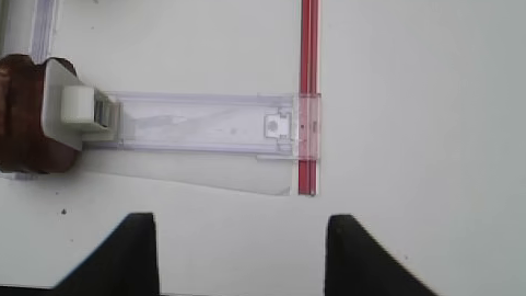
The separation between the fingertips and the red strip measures 0.207 metres.
